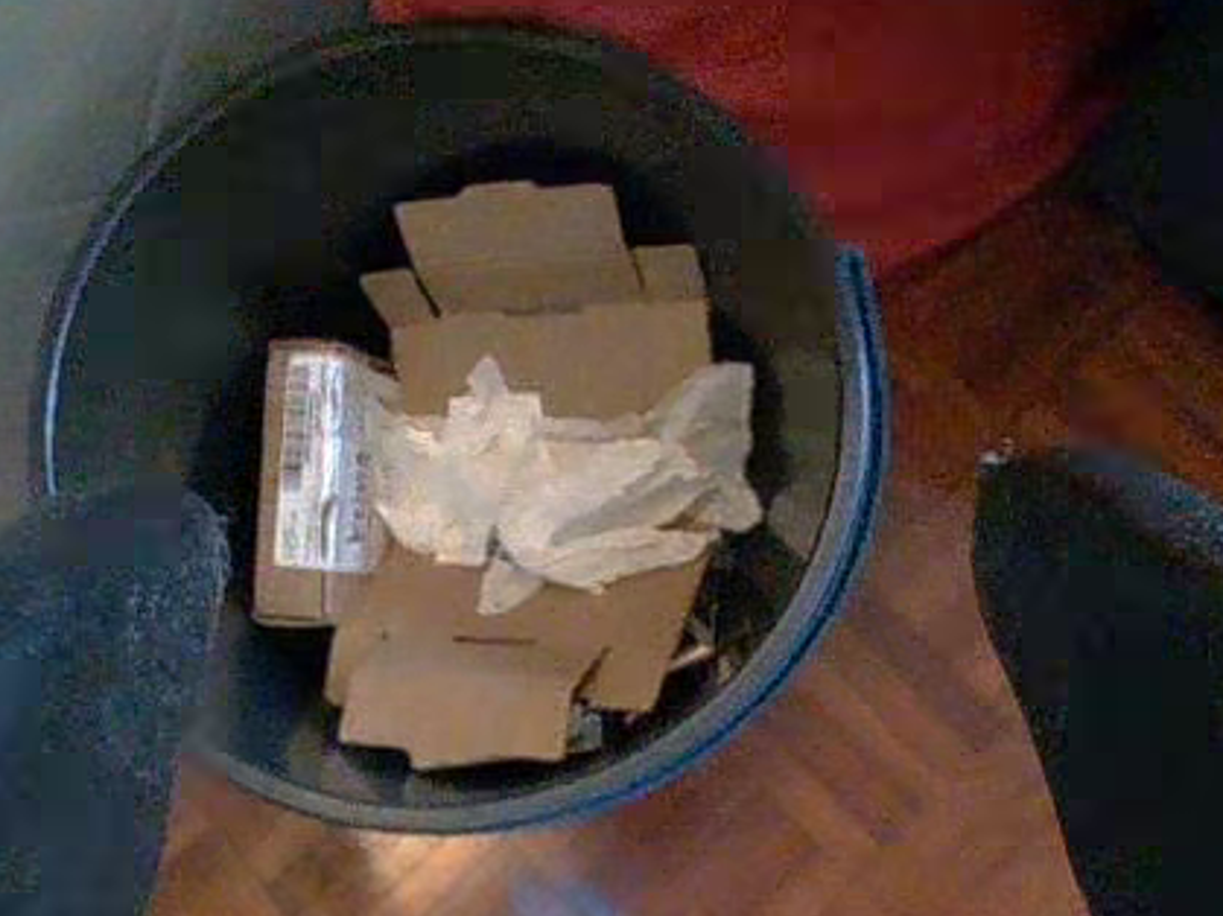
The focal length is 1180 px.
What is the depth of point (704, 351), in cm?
50.8
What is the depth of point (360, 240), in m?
0.514
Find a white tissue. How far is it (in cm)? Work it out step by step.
Position in the image: (579, 503)
Edge pixels: (379, 493), (743, 468)
Apparent size = sqrt((743 - 379)^2 + (493 - 468)^2) = 365 px
Actual size: about 17.0 cm
Distance from the camera = focal length * actual size / apparent size = 1180 * 17.0 / 365 = 55.0 cm
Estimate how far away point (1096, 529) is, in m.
0.084
